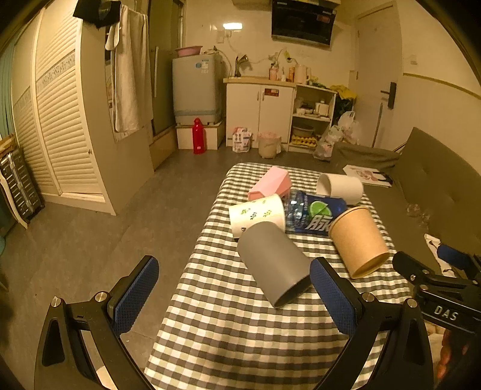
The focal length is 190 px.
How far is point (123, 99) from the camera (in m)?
0.90
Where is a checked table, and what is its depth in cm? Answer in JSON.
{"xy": [240, 330], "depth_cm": 18.5}
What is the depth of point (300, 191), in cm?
30.2
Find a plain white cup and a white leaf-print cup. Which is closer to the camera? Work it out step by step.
Plain white cup: pixel (340, 187), depth ≈ 34.5 cm
White leaf-print cup: pixel (257, 214), depth ≈ 27.4 cm
Depths: 27.4 < 34.5
Closer to the camera: white leaf-print cup
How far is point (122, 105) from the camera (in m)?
0.92
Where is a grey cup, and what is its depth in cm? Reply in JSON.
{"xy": [274, 264], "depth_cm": 19.8}
